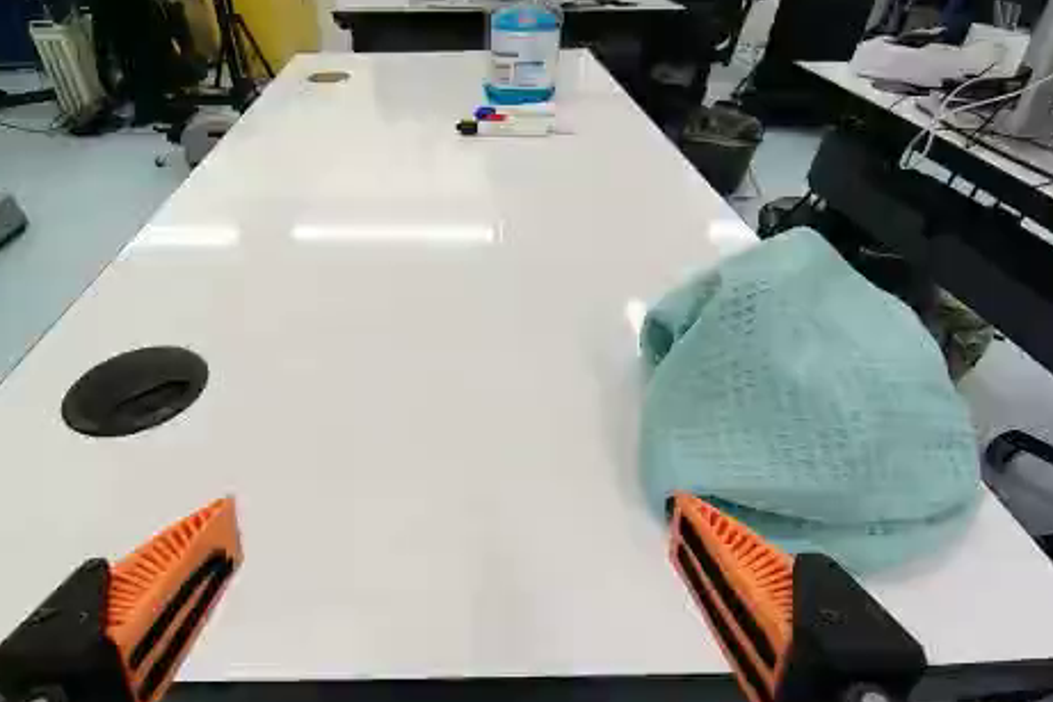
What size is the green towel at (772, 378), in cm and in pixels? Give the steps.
Actual size ≈ 16.7 cm
Edges: (719, 266), (863, 570)
Apparent size = √((863 − 719)² + (570 − 266)²) = 336 px
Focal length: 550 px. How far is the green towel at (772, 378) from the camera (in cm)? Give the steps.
Distance = focal length × actual size ÷ apparent size = 550 × 16.7 ÷ 336 = 27.3 cm
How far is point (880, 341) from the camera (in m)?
0.274
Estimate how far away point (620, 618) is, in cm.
24.2
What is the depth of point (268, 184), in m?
0.612
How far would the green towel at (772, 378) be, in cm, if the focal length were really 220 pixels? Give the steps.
Distance = focal length × actual size ÷ apparent size = 220 × 16.7 ÷ 336 = 10.9 cm
